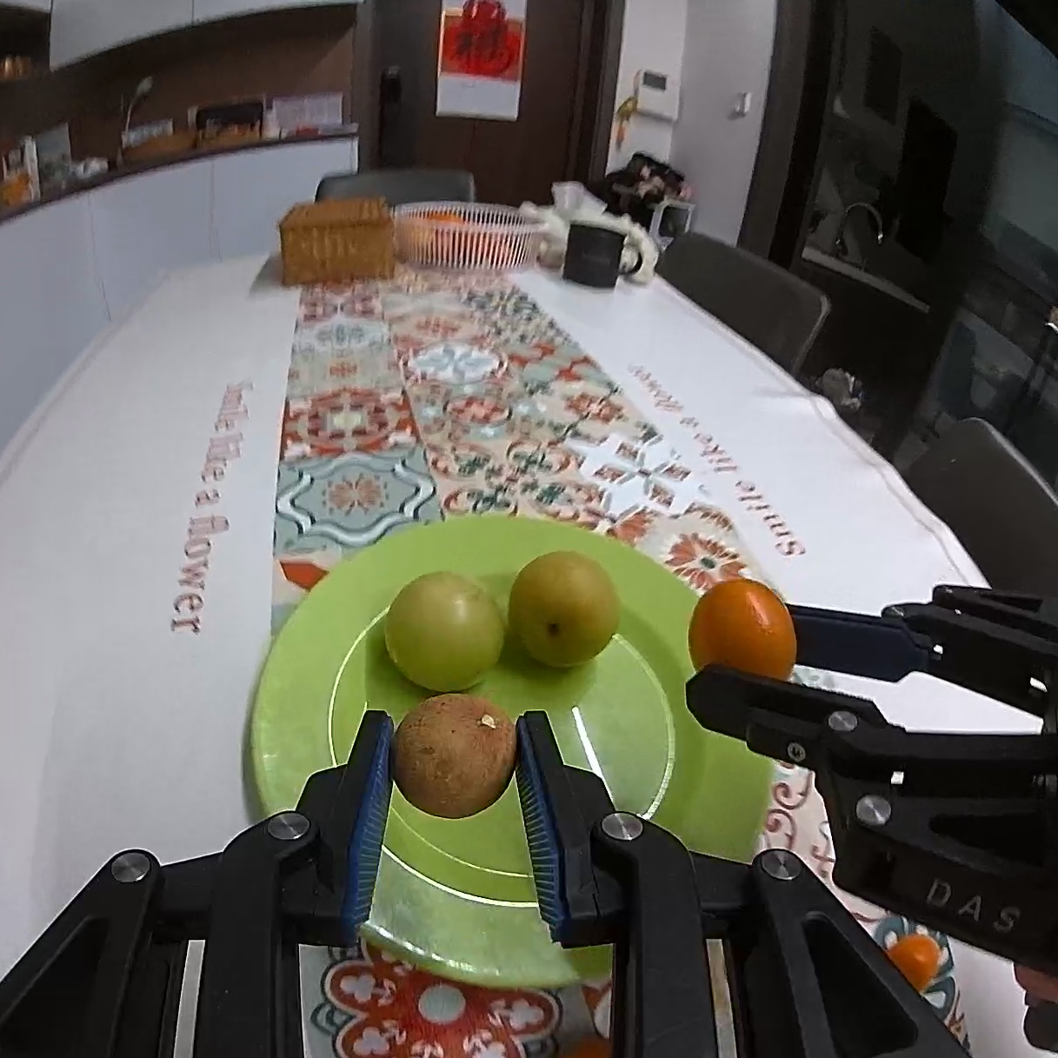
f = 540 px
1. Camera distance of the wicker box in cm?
About 57.9 cm.
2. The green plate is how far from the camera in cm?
About 20.5 cm.
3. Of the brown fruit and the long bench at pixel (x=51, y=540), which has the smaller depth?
The brown fruit.
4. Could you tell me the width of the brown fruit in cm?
About 2.4 cm.
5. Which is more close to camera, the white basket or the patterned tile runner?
The patterned tile runner.
